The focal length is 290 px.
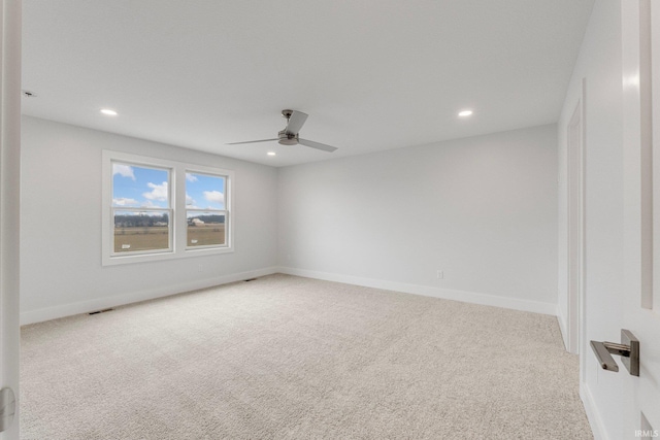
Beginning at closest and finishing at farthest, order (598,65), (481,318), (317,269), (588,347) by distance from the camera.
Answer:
(598,65) < (588,347) < (481,318) < (317,269)

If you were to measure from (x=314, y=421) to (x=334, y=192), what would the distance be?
445 centimetres

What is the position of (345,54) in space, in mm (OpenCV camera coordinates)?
(121, -1253, 2189)

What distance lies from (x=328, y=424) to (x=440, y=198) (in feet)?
12.1

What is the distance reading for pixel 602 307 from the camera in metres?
1.52

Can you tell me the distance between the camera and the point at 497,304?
4133mm

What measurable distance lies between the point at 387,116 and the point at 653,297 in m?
3.23

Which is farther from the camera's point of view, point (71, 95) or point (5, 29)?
point (71, 95)

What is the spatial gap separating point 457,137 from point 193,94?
143 inches

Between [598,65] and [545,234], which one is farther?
[545,234]

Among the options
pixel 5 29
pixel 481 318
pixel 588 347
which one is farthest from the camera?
pixel 481 318

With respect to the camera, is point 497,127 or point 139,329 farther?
point 497,127

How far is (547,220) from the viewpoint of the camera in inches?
149

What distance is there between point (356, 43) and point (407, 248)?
3.56 m

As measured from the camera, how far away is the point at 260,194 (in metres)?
6.36

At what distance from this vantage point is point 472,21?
72.1 inches

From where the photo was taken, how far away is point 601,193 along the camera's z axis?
151 cm

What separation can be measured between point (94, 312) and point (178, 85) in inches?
130

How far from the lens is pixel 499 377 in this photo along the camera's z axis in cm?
231

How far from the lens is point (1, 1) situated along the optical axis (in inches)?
19.6

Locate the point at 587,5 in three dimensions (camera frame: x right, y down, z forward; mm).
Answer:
(1497, -1248, 1688)

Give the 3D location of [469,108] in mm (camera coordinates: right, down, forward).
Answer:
(1567, -1249, 3254)

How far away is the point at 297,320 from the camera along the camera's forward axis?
3600mm
